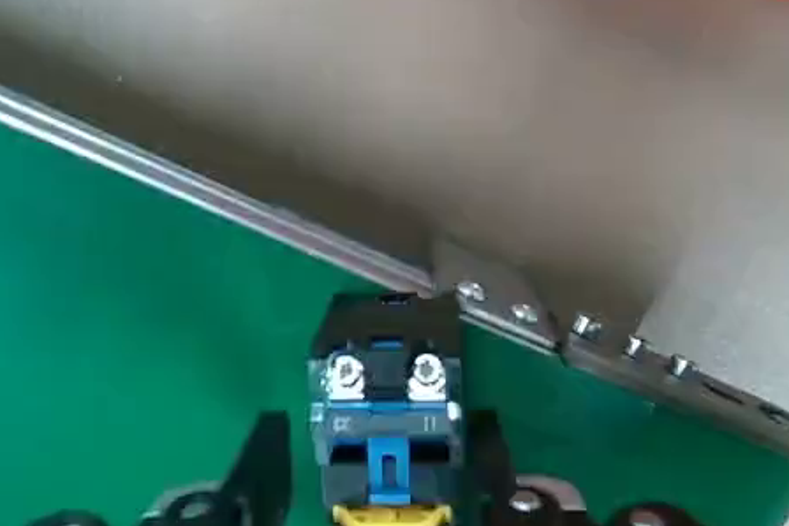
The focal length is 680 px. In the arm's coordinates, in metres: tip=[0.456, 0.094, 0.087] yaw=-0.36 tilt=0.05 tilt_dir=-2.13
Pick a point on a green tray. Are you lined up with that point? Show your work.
Green tray: pixel (74, 338)
Where the gripper would land: (382, 440)
Error right in the picture ≈ -0.077 m
Error up in the picture ≈ 0.019 m
Picture right, in the arm's axes = (cos(yaw), sin(yaw)) = (cos(-0.36), sin(-0.36)) = (0.936, -0.352)
Picture up, in the arm's axes = (-sin(yaw), cos(yaw)) = (0.352, 0.936)
Move = error right × picture right + error up × picture up = -0.077 × (0.936, -0.352) + 0.019 × (0.352, 0.936) = (-0.065, 0.045) m
New position = tip + move = (0.456, 0.094) + (-0.065, 0.045) = (0.391, 0.139) m
Length of the move = √((-0.065)² + 0.045²) = 0.079 m
Lined up (within 0.02 m)? 0.079 ≥ 0.02, so no
